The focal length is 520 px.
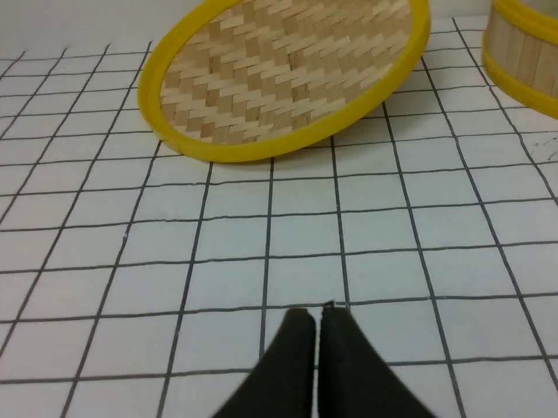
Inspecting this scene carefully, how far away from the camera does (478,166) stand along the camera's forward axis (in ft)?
1.23

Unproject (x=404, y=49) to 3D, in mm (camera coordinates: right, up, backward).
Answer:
(94, 120, -391)

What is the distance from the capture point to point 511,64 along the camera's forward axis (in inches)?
17.23

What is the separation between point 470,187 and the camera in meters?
0.36

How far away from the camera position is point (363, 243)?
328 millimetres

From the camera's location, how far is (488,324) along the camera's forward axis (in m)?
0.27

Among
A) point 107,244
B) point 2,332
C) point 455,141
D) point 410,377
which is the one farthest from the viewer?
point 455,141

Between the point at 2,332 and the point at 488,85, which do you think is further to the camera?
the point at 488,85

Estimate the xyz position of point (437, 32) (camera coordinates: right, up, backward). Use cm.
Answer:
(16.8, 18.7, -55.1)

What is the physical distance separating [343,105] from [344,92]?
3.1 centimetres

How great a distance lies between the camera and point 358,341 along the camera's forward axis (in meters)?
0.10

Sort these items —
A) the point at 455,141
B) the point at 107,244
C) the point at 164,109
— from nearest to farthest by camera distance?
the point at 107,244, the point at 455,141, the point at 164,109

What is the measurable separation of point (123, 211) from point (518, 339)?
0.870 ft

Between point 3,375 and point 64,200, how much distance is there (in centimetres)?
14.5

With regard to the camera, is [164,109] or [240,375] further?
[164,109]

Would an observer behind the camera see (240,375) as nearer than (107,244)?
Yes

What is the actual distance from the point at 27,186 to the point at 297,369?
378 millimetres

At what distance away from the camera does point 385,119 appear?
0.43 m

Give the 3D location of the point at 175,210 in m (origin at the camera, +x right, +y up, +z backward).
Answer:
(-0.072, -0.001, -0.370)

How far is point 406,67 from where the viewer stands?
0.38 m

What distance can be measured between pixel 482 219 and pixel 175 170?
226 millimetres

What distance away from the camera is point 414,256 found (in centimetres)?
31.6

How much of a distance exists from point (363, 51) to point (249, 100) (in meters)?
0.10
